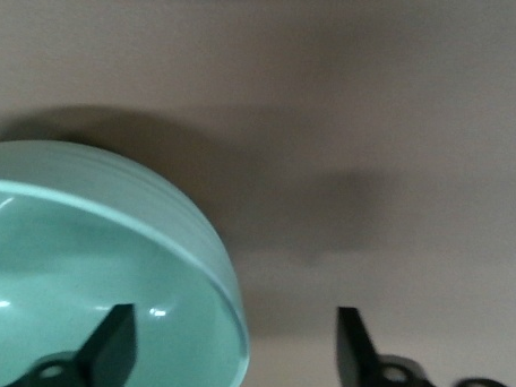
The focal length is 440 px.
the green bowl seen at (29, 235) forward offset from fingertips along the approach axis ... 0.024 meters
in-plane offset from the gripper's centerline to the green bowl ... Left 0.089 meters, then up 0.027 meters
